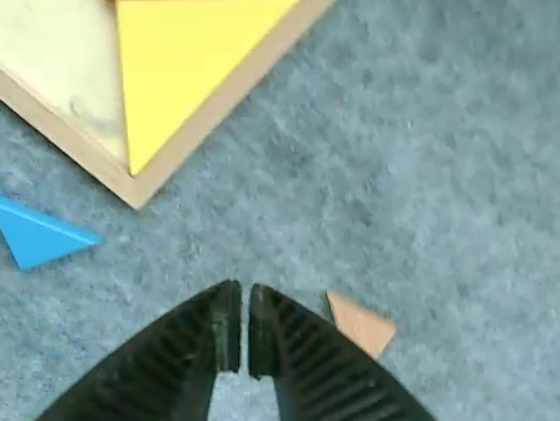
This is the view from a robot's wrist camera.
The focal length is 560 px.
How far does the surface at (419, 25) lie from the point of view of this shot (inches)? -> ~8.7 inches
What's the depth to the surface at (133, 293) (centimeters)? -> ~24.7 centimeters
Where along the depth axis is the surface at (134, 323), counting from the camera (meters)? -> ~0.251 meters
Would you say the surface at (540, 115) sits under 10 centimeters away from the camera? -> nope
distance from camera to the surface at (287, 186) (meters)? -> ~0.236 meters
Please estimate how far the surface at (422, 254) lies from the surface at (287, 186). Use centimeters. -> ~6.6 centimeters
